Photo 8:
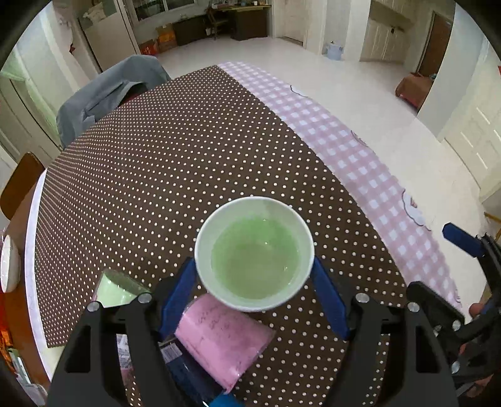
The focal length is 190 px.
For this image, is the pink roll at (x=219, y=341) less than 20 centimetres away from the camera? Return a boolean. true
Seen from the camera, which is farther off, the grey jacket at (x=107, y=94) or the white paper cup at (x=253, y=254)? the grey jacket
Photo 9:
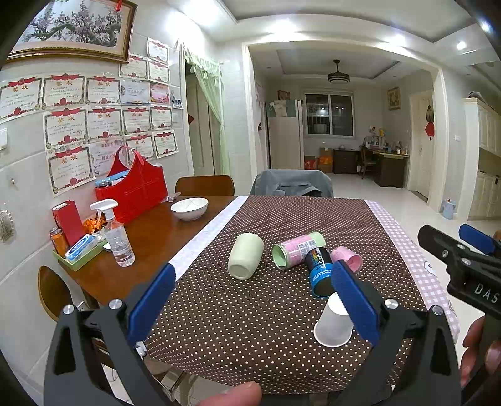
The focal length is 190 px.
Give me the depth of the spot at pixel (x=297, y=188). roughly 116.8 centimetres
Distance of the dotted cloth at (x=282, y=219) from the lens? roughly 73.8 centimetres
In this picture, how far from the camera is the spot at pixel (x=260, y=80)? roughly 316.0 centimetres
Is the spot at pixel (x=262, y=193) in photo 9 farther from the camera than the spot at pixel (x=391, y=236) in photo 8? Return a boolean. true
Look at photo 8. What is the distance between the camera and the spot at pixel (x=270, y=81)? roughly 34.6 centimetres
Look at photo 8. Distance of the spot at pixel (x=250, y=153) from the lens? roughly 25.1 centimetres
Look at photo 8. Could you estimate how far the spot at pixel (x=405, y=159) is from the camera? roughly 117.1 centimetres
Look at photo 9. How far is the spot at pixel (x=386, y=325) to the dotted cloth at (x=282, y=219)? roughly 69.1 centimetres
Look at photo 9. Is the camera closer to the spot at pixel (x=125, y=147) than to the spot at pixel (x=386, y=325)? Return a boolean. false
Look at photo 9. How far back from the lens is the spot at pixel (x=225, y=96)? roughly 227.6 centimetres
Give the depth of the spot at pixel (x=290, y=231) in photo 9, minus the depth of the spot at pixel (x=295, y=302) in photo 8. 47.4 centimetres
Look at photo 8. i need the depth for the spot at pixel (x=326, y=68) roughly 185.3 centimetres
